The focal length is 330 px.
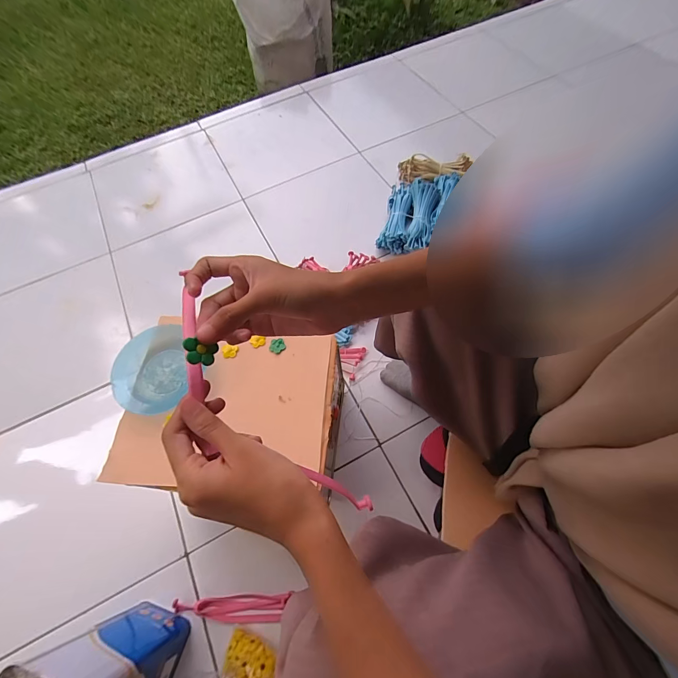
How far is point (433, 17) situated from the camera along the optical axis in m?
1.82

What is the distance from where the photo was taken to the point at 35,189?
1016mm

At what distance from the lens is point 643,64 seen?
3.451ft

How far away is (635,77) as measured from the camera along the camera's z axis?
106.6cm

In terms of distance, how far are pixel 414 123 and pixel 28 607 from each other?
186.8cm

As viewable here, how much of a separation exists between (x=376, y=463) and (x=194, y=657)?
0.41 m

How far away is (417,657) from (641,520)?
0.473ft

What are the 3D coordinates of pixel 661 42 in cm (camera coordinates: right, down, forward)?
(101.5, -93.2, 104.0)

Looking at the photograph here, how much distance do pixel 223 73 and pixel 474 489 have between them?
2.12m

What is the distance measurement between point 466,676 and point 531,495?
201 mm

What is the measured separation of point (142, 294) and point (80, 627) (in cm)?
67.1

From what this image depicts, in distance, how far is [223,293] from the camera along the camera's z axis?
0.877 feet

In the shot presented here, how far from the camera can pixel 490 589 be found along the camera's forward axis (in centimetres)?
28.1

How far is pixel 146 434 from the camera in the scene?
0.45m

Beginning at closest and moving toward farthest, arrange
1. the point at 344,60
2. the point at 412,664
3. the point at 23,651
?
the point at 412,664 → the point at 23,651 → the point at 344,60

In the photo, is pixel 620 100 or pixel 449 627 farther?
pixel 620 100

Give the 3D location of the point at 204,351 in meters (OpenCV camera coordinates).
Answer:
(-0.092, 0.008, 0.226)

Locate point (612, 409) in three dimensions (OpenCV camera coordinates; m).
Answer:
(0.149, 0.038, 0.180)

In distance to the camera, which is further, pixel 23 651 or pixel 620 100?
pixel 620 100

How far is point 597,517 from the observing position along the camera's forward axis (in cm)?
19.9

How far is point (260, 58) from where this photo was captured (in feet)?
4.29

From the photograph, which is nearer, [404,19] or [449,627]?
[449,627]

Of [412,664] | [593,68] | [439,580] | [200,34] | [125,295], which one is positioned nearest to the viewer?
[412,664]
